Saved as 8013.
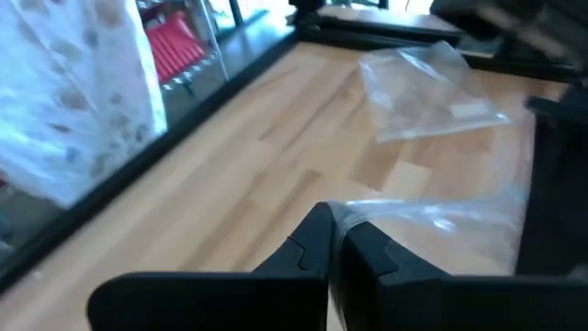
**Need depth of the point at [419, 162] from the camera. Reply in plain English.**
33.7 centimeters.

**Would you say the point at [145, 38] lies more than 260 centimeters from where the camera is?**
No.

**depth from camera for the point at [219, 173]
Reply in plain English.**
About 36.6 centimeters.

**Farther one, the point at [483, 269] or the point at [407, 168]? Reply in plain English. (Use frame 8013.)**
The point at [407, 168] lies farther out.

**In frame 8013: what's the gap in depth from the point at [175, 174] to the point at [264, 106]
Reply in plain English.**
It's 7.7 centimeters farther away.

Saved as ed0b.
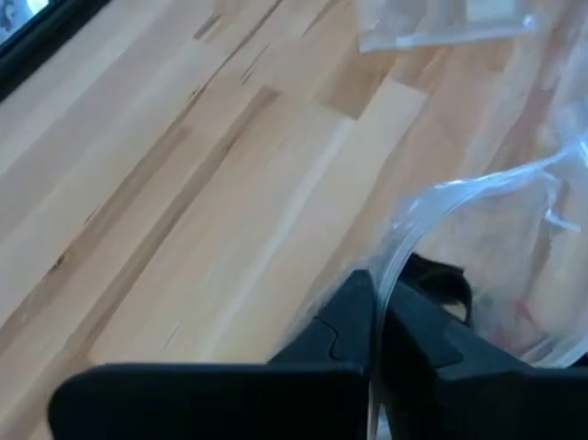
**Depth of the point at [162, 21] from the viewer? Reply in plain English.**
About 37.8 centimeters.

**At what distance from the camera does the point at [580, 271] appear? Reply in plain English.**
About 25.5 centimeters.

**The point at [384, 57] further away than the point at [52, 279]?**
Yes.

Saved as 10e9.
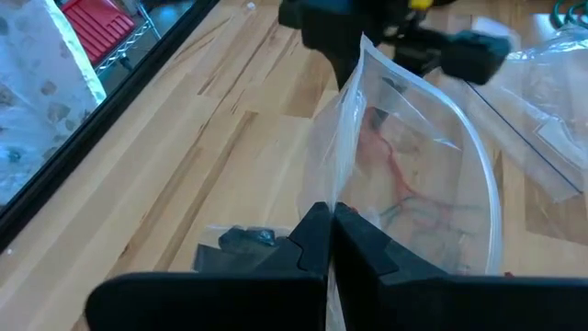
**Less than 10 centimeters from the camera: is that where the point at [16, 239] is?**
No.

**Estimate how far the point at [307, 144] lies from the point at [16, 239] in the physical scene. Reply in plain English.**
Just about 34.0 centimeters.

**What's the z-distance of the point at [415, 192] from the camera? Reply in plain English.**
Roughly 28.1 centimeters from the viewpoint.

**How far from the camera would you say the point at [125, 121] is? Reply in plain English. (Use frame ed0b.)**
I'd estimate 33.4 centimeters.

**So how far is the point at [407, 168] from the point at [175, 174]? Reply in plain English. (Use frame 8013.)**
roughly 28.1 centimeters

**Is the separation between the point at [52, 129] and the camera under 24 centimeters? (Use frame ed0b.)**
No.

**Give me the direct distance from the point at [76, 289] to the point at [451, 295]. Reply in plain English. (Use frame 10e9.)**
About 35.3 centimeters apart.

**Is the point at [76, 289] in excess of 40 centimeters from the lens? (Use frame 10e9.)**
No.

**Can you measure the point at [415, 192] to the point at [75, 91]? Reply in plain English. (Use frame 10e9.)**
~131.8 centimeters

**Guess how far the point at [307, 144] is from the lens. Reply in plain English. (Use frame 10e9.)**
About 33.6 centimeters from the camera.

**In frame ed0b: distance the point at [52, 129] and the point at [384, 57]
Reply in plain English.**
roughly 28.3 centimeters

